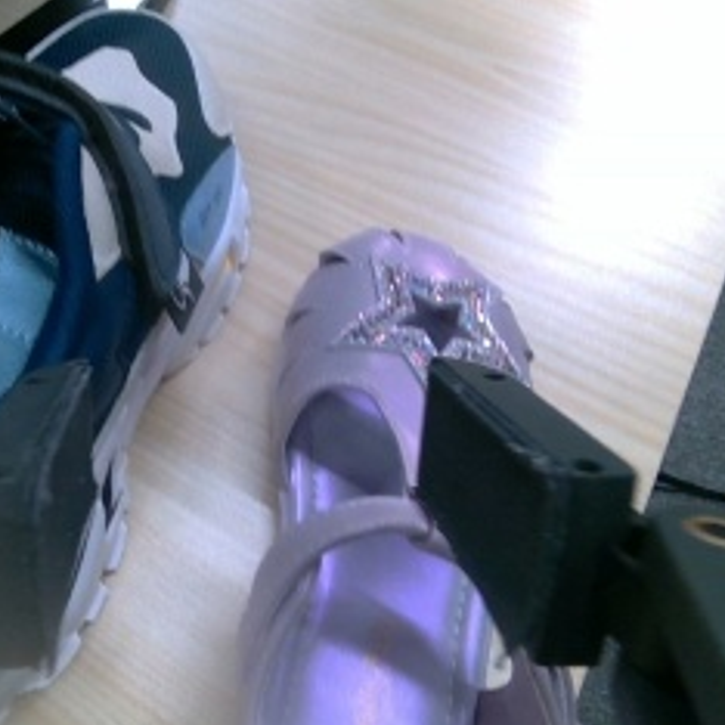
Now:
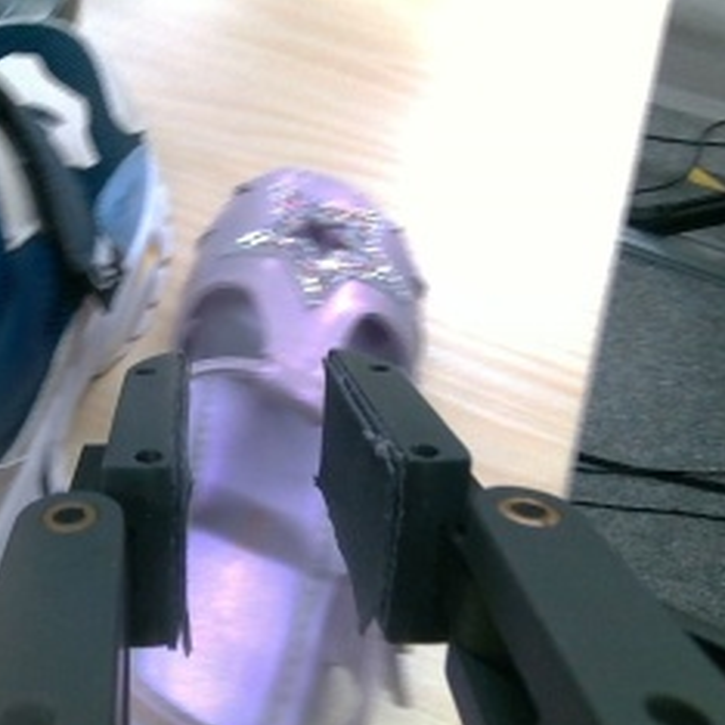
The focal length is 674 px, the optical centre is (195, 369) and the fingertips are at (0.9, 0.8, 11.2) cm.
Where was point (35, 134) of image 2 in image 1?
[128, 157]
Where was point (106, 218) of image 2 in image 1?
[189, 231]
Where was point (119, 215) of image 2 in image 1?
[201, 226]
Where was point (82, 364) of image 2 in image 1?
[152, 370]
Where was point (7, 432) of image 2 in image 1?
[79, 449]
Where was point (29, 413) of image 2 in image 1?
[101, 429]
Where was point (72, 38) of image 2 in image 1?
[166, 33]
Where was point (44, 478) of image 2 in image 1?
[109, 483]
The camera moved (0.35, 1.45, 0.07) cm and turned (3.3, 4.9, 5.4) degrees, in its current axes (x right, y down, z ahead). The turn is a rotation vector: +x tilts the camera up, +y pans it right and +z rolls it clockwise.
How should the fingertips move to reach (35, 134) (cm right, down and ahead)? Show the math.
Same point in image 1: (128, 157)
Lens distortion: small
Corrected for the turn = (128, 157) rotated by (-3.3, -4.9, -5.4) degrees = (53, 206)
Shift in y = 206 - 134 = 72 px
Pixels from centre = 206 - 369 = -163 px
Depth = (focal length * move down - pixels from centre * move ahead) / shift = (674 * 1.45 - (-163) * 0.07) / 72 = (977.3 - (-11.41)) / 72 = 988.71 / 72 = 13.7 cm
Right of the camera = (x - centre x) * depth / focal length = (35 - 195) * 13.7 / 674 = -3.3 cm
Down from the camera = (y - centre y) * depth / focal length = (134 - 369) * 13.7 / 674 = -4.8 cm
From the fingertips = (right, down, depth) - fingertips = (-3.3, -4.8, 13.7) - (0.9, 0.8, 11.2) = (-4.2, -5.6, 2.5) cm
Between the fingers? no
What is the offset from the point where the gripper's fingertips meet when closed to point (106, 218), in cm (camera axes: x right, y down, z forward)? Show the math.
Same point in image 1: (189, 231)
Lens distortion: small
Corrected for the turn = (189, 231) rotated by (-3.3, -4.9, -5.4) degrees = (120, 274)
Shift in y = 274 - 218 = 56 px
Pixels from centre = 274 - 369 = -95 px
Depth = (focal length * move down - pixels from centre * move ahead) / shift = (674 * 1.45 - (-95) * 0.07) / 56 = (977.3 - (-6.65)) / 56 = 983.95 / 56 = 17.6 cm
Right of the camera = (x - centre x) * depth / focal length = (106 - 195) * 17.6 / 674 = -2.3 cm
Down from the camera = (y - centre y) * depth / focal length = (218 - 369) * 17.6 / 674 = -3.9 cm
From the fingertips = (right, down, depth) - fingertips = (-2.3, -3.9, 17.6) - (0.9, 0.8, 11.2) = (-3.2, -4.7, 6.4) cm
Between the fingers? no
